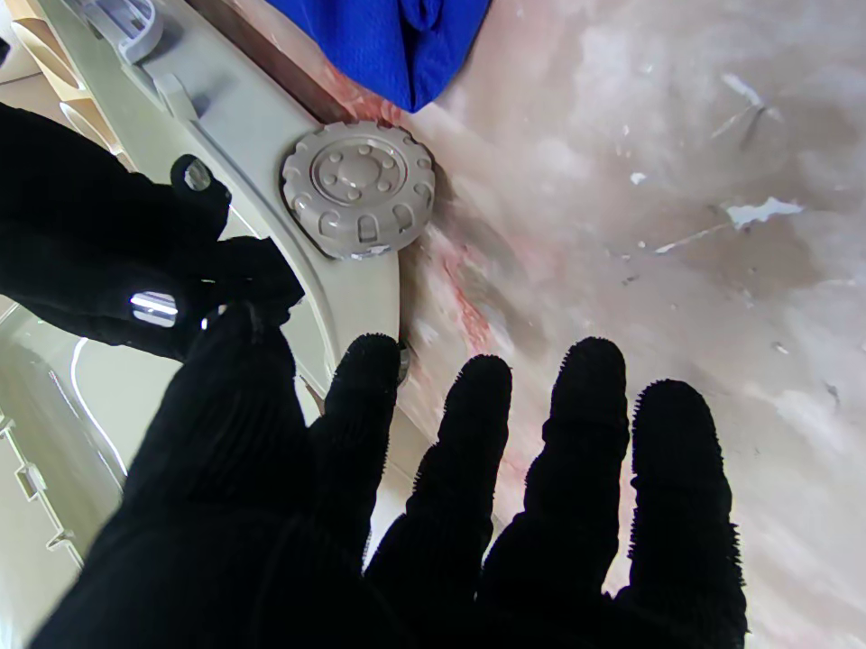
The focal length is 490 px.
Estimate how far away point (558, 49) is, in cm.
12.4
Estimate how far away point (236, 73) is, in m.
0.198
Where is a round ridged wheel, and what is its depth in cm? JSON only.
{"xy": [359, 168], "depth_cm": 17.9}
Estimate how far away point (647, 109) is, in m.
0.117
